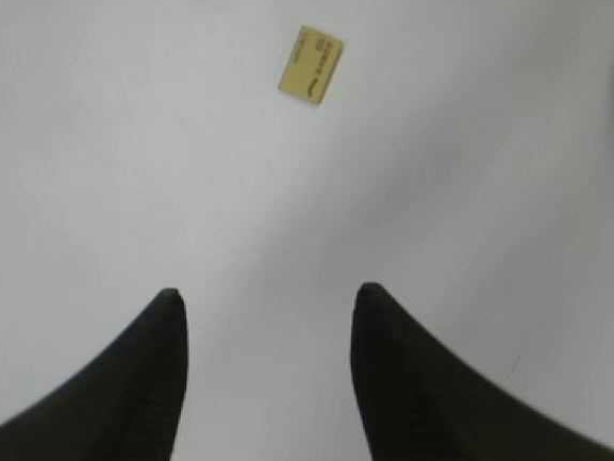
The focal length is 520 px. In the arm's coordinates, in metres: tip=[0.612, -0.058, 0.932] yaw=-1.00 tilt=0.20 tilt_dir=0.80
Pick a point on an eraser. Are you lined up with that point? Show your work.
Eraser: at (312, 63)
Where the gripper would land: (278, 196)
Error right in the image ≈ 0.017 m
Error up in the image ≈ 0.067 m
Image right, in the arm's axes = (cos(yaw), sin(yaw)) = (cos(-1.00), sin(-1.00)) = (0.540, -0.841)
Image up, in the arm's axes = (-sin(yaw), cos(yaw)) = (0.841, 0.540)
Move = error right × image right + error up × image up = 0.017 × (0.540, -0.841) + 0.067 × (0.841, 0.540) = (0.066, 0.022) m
Goal = tip + move = (0.612, -0.058) + (0.066, 0.022) = (0.678, -0.036) m
Length of the move = √(0.066² + 0.022²) = 0.070 m
Lined up (within 0.02 m)? 0.070 ≥ 0.02, so no
